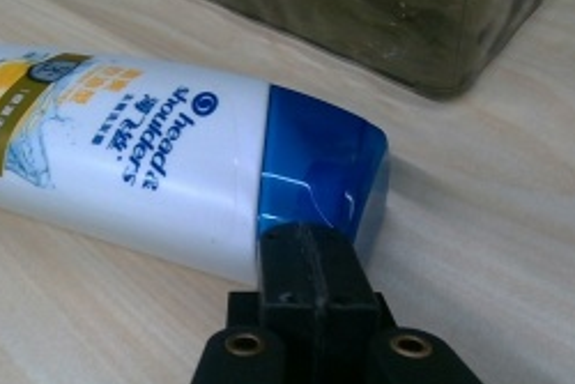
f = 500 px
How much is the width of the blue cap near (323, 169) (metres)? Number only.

0.026

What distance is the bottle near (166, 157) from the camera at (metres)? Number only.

0.125

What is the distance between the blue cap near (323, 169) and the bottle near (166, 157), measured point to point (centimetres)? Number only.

4.6

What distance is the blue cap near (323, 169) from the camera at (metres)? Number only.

0.096

